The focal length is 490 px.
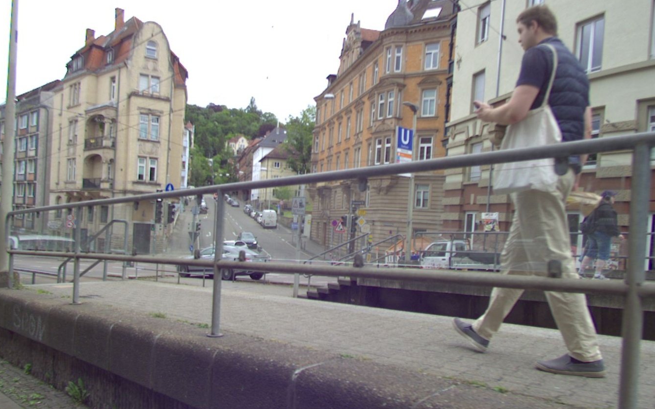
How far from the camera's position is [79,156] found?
4471cm

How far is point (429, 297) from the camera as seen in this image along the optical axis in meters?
11.3

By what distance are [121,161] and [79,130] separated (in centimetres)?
742

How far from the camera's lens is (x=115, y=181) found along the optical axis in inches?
1647

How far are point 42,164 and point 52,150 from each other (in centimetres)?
360

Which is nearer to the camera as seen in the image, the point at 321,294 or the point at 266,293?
the point at 321,294

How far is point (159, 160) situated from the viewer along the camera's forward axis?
41.9 m

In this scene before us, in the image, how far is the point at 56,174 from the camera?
166 ft

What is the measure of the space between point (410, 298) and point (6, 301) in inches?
387

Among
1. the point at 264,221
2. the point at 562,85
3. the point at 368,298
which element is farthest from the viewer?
the point at 264,221

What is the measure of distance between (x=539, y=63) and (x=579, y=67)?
16cm

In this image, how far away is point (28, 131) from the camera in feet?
183

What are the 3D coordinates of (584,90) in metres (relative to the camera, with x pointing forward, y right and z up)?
(2.28, 1.11, 0.48)

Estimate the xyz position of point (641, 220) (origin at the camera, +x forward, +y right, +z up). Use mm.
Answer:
(1560, 927, -49)

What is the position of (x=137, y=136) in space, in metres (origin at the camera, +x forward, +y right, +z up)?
(40.91, -16.36, 5.67)

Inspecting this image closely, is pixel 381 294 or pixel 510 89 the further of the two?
pixel 381 294

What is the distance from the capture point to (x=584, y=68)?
89.9 inches

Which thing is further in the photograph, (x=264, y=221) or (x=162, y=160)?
(x=264, y=221)

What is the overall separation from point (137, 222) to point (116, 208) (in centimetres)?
226

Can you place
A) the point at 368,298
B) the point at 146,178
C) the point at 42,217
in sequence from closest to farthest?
the point at 368,298
the point at 146,178
the point at 42,217

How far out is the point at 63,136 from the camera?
4747 centimetres

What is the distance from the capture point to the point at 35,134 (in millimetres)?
54226

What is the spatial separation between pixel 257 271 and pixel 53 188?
43800 mm
